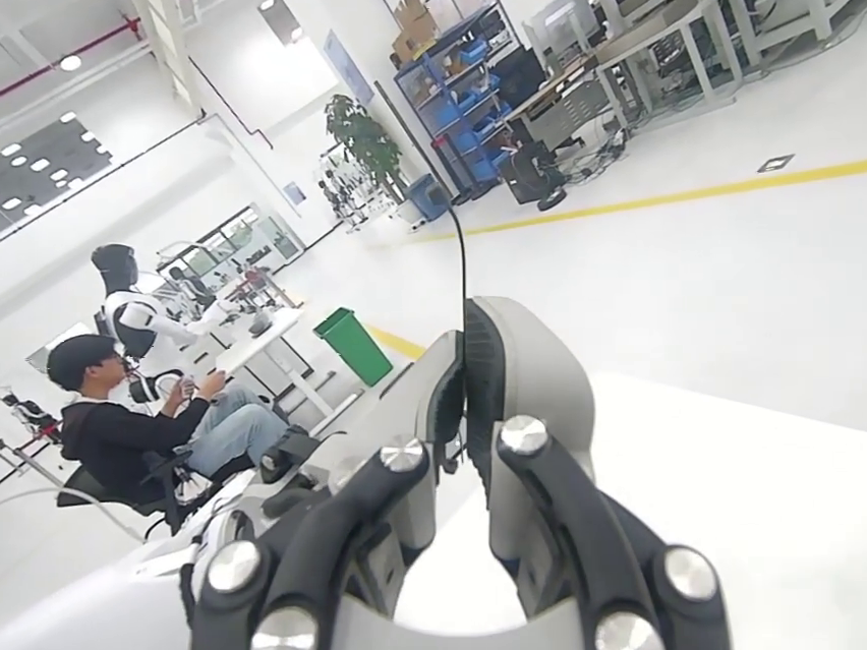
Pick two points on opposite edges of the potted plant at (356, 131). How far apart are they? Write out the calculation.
Actual size: about 121.0 cm
Opposite edges: (329, 102), (401, 179)
Size in the image = sqrt((401 - 329)^2 + (179 - 102)^2) = 105 px
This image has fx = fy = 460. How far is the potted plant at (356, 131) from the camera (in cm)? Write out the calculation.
Distance from the camera = focal length * actual size / size in the image = 460 * 121.0 / 105 = 530.1 cm
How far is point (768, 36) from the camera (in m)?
3.061
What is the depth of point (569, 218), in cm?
310.9
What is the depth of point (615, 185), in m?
3.097
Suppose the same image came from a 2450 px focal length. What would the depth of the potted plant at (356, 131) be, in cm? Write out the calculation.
Distance from the camera = focal length * actual size / size in the image = 2450 * 121.0 / 105 = 2823.3 cm
